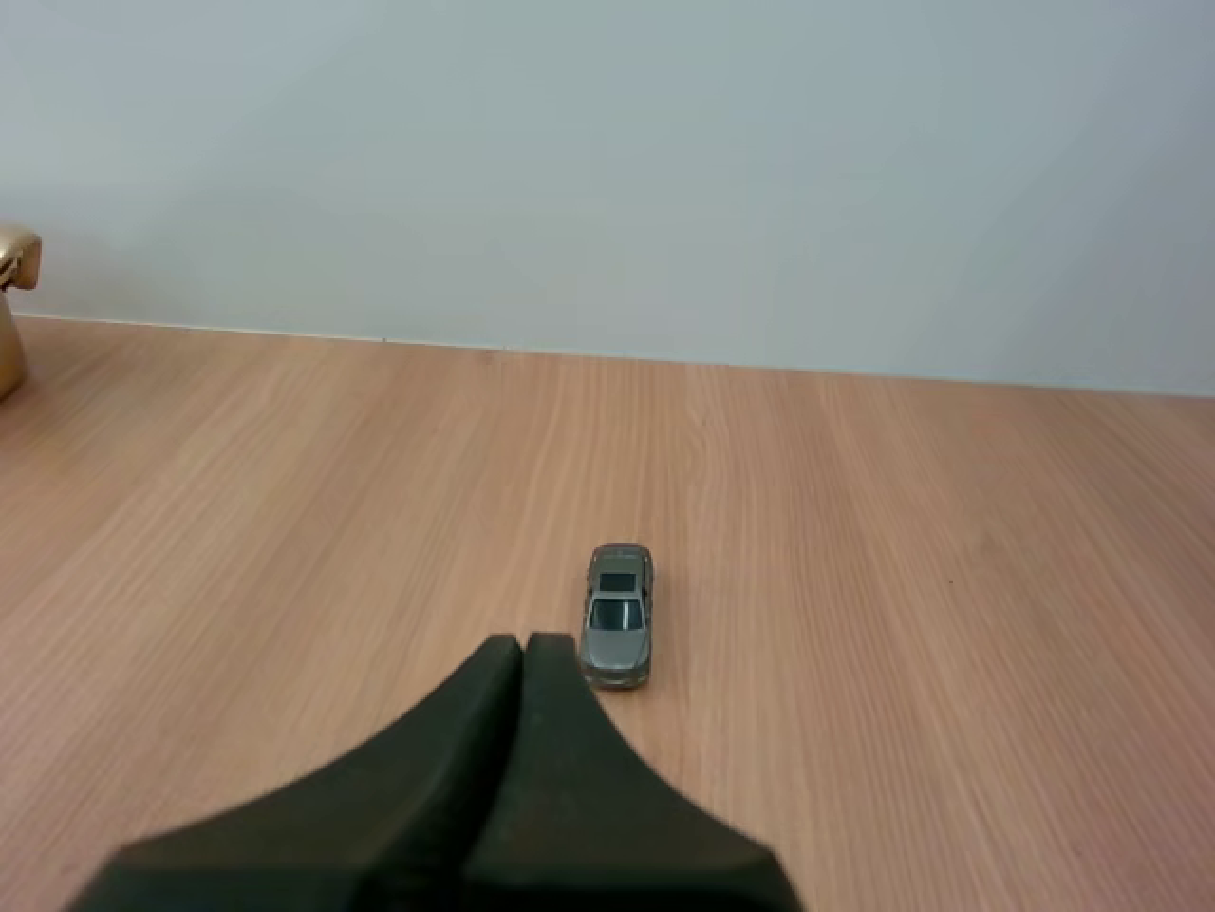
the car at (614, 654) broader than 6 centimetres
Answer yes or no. no
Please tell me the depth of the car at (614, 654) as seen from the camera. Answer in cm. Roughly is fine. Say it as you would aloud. twenty-seven centimetres
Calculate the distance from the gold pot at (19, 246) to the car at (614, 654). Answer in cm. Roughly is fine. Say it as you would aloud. thirty-six centimetres
